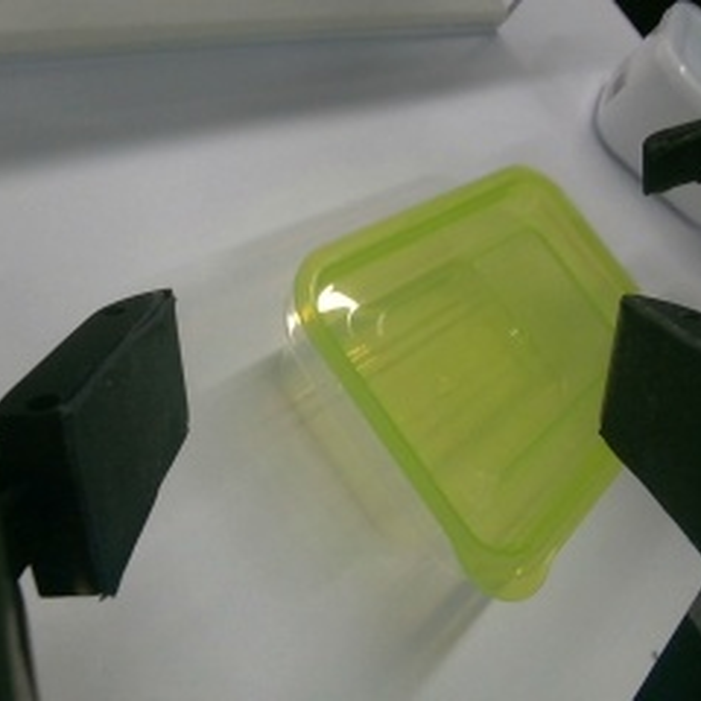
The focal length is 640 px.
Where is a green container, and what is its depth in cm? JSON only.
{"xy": [454, 302], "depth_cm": 27.8}
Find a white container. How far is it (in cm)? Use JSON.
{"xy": [690, 74], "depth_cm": 35.6}
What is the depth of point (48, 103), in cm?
22.3
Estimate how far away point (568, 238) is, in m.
0.264
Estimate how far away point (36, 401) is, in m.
0.073
